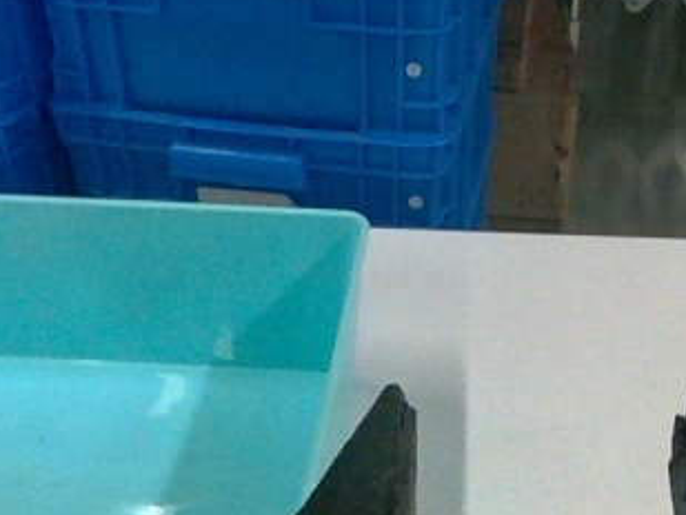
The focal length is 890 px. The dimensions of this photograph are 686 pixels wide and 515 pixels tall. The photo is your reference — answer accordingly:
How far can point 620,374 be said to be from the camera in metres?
0.497

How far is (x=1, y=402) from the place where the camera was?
488 millimetres

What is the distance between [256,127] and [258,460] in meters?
0.299

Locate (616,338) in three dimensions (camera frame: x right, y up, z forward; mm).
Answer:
(164, -49, 525)

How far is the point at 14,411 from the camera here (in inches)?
19.01

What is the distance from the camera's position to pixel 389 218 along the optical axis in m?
0.689

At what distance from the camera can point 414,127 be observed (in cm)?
64.9

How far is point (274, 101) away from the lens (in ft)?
2.175

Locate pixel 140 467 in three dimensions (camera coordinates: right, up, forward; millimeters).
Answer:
(-95, -100, 446)

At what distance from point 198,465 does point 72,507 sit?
5.7 cm

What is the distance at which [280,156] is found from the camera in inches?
26.35

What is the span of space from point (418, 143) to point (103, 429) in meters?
0.300

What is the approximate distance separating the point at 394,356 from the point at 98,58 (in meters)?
0.334

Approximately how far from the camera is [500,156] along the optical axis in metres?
1.093

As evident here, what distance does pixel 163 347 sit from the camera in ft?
1.642

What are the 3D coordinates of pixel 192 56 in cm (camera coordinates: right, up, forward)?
(-10.8, 14.6, 65.9)

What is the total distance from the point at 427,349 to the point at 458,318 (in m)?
0.038

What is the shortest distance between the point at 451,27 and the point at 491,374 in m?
0.263
